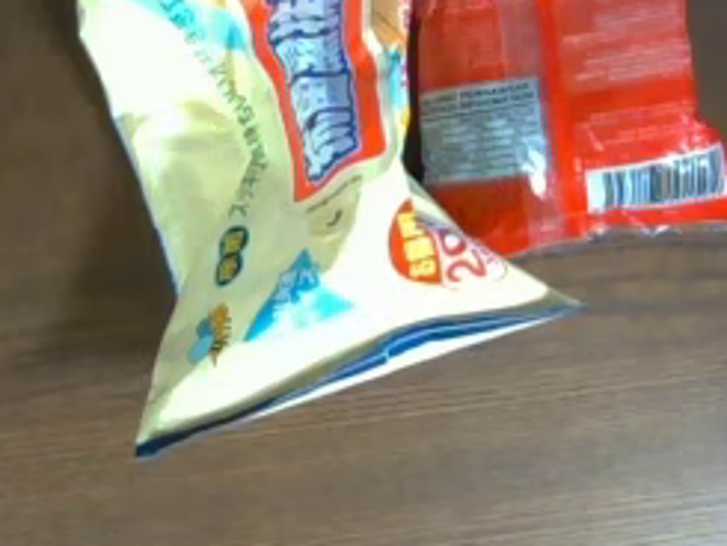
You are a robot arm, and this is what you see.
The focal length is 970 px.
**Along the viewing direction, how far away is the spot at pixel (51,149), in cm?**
About 31.8 centimetres

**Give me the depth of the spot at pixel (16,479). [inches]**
About 12.3 inches

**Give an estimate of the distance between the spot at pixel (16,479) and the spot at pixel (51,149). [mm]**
About 109 millimetres

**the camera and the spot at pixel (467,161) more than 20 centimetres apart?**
Yes

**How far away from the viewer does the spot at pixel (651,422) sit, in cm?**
About 35.0 centimetres

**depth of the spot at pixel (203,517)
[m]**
About 0.323 metres

